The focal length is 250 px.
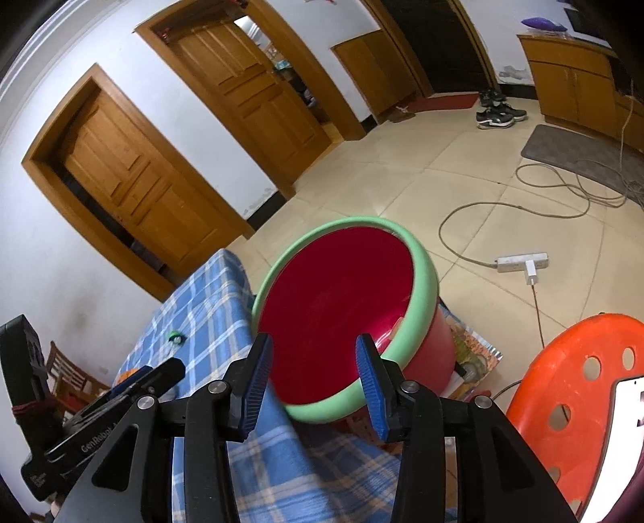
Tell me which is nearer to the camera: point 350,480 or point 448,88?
point 350,480

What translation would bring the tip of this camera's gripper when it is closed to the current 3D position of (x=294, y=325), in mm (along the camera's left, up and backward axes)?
(35, -40, -247)

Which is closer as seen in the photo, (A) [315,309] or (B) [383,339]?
(A) [315,309]

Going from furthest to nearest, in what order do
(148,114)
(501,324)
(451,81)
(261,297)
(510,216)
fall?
(451,81), (148,114), (510,216), (501,324), (261,297)

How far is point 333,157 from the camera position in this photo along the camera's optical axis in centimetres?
204.2

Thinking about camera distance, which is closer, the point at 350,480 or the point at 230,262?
the point at 350,480

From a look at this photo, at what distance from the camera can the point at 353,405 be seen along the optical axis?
6.55 inches

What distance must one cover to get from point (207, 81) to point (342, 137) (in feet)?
4.72

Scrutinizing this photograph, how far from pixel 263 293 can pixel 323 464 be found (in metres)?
0.24

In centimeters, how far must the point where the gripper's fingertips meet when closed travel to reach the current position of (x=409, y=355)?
7.8

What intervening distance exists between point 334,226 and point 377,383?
0.862ft

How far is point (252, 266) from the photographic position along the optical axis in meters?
1.61

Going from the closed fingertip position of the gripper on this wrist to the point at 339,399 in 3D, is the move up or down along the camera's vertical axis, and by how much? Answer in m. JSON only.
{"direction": "down", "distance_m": 0.057}

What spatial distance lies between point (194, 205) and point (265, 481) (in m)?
2.08

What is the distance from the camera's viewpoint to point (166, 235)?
1919 millimetres

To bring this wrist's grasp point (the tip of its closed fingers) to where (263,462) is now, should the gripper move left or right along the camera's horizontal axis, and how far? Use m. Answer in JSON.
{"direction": "left", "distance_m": 0.044}

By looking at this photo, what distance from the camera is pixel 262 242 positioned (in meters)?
1.75

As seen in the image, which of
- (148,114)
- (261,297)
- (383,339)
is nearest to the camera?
(261,297)

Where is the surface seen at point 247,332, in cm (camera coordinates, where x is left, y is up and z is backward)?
(7.9, -6.7, -27.4)

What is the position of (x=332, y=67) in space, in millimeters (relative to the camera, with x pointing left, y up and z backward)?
(-137, 1774, -1576)

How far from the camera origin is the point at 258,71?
1.65 m

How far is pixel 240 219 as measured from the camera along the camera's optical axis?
184.2 centimetres

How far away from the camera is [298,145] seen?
6.968ft

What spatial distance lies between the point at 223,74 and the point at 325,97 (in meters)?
0.94

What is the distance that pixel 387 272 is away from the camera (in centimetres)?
35.1

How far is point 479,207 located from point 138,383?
1117 mm

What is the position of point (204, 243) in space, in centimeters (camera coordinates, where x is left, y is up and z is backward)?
(99.8, 28.1, -205.2)
